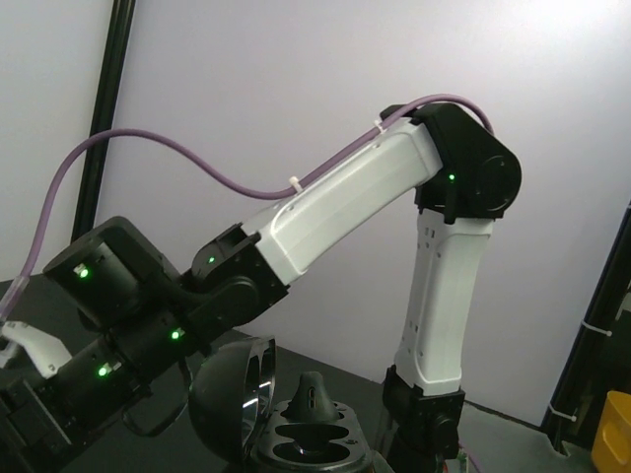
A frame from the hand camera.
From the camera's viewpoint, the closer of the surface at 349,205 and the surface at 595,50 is the surface at 349,205.
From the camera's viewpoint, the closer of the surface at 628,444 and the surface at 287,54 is the surface at 628,444.
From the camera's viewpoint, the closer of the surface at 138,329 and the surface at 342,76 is the surface at 138,329.
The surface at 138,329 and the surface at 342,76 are 629 millimetres apart.
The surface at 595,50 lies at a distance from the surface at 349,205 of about 603 millimetres.
